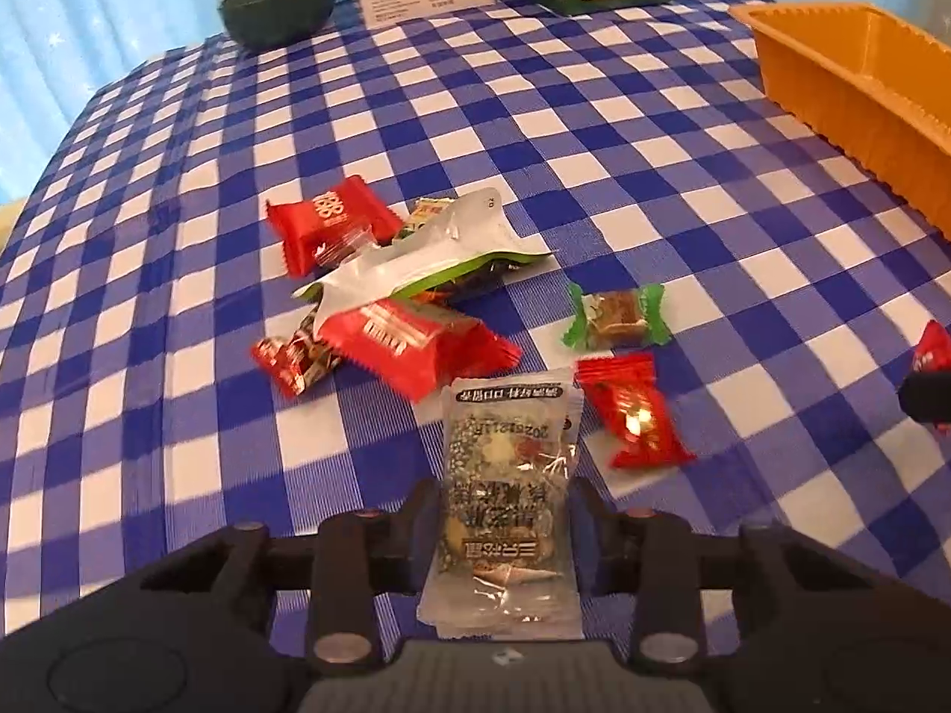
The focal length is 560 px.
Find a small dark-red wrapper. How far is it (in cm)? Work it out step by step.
Pixel: (618, 384)
Edges: (603, 422), (664, 398)
Size in pixels = √((664 - 603)² + (422 - 398)²) = 66 px
Physical size ≈ 2.3 cm
Depth = focal length × physical size / size in pixels = 560 × 2.3 / 66 = 19.5 cm
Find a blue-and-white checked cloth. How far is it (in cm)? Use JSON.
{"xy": [129, 428], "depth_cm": 21.2}
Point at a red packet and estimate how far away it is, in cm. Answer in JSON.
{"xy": [307, 225], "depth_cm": 24.4}
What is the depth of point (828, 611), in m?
0.06
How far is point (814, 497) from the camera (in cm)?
17.8
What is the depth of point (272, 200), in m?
0.30
